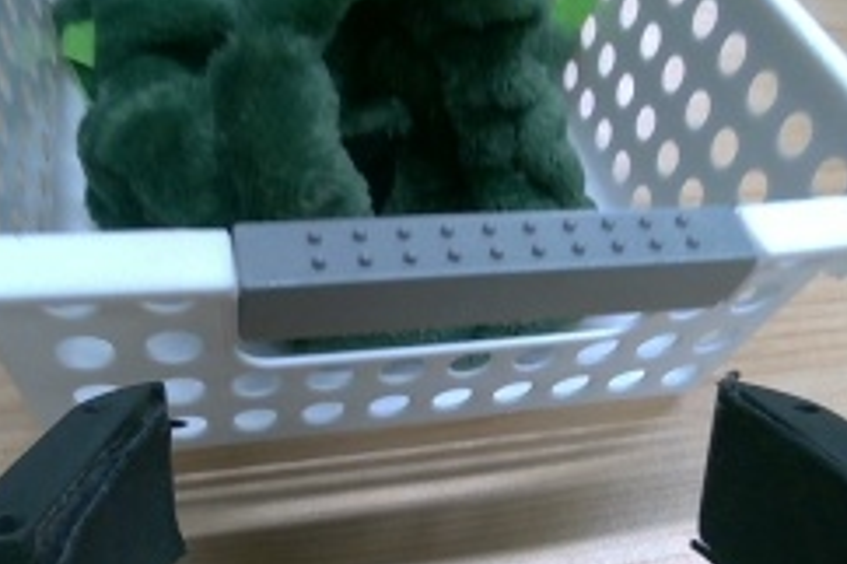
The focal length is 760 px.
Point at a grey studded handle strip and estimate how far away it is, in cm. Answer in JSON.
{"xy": [484, 267], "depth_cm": 10.7}
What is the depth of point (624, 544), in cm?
17.0
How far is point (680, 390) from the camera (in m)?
0.186
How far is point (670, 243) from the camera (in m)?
0.115
